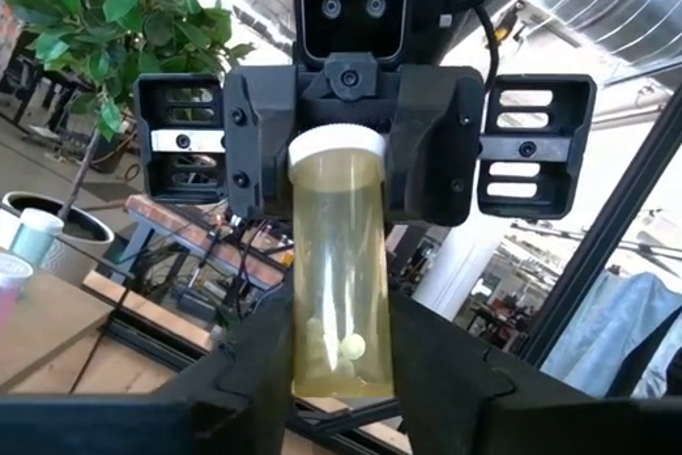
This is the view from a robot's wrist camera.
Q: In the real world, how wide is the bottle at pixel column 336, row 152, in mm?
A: 21 mm
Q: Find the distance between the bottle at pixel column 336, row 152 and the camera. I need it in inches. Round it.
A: 4 in
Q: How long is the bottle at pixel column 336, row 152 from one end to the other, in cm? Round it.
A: 7 cm
